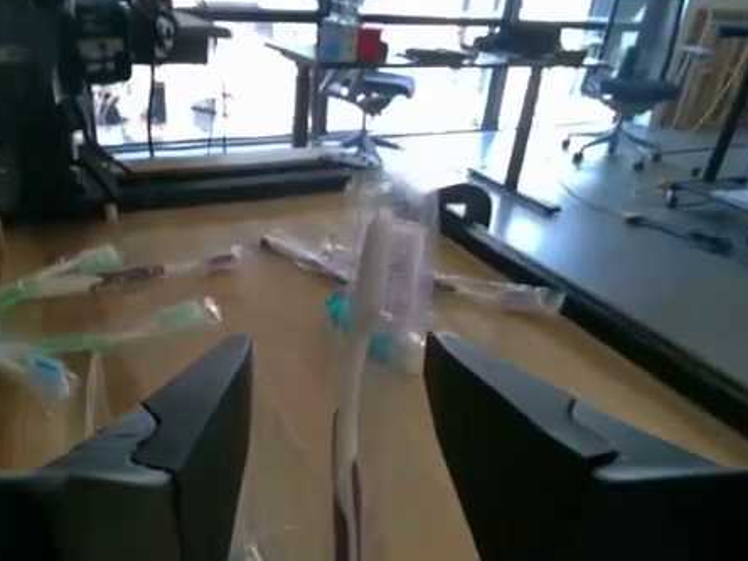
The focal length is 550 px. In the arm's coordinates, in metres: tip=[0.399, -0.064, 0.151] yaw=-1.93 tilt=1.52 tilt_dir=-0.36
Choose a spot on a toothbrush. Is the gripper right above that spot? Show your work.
Toothbrush: at (346, 512)
Spot straight below the gripper: below the image
Offset right in the image ≈ 0.016 m
Offset up in the image ≈ 0.095 m
Image right, in the arm's axes = (cos(yaw), sin(yaw)) = (cos(-1.93), sin(-1.93)) = (-0.352, -0.936)
Image up, in the arm's axes = (-sin(yaw), cos(yaw)) = (0.936, -0.352)
Move = offset right · image right + offset up · image up = 0.016 · (-0.352, -0.936) + 0.095 · (0.936, -0.352) = (0.083, -0.048) m
New position = tip + move = (0.399, -0.064) + (0.083, -0.048) = (0.482, -0.112) m
Distance to move = √(0.083² + (-0.048)²) = 0.096 m
Lined up (within 0.02 m)? 0.096 ≥ 0.02, so no
